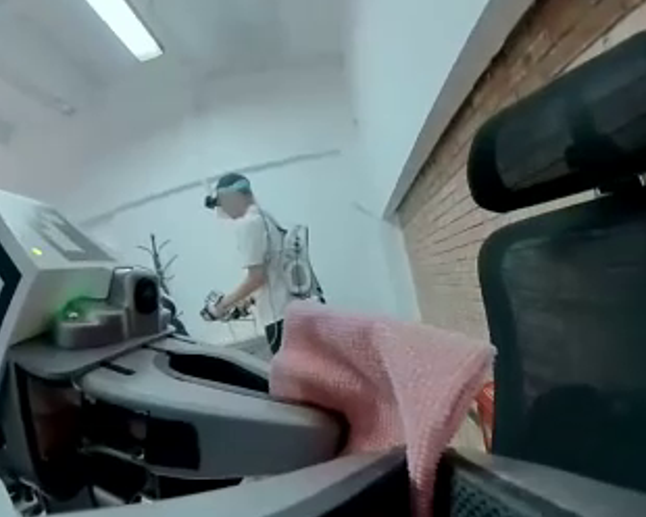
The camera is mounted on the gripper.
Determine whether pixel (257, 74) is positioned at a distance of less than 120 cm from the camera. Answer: no
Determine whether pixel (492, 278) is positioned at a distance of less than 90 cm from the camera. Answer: yes
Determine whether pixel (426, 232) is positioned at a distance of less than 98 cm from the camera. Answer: no
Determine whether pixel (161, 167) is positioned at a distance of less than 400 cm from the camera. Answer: yes
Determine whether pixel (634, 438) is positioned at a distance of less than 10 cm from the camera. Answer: no
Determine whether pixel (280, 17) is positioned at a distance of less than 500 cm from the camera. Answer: yes
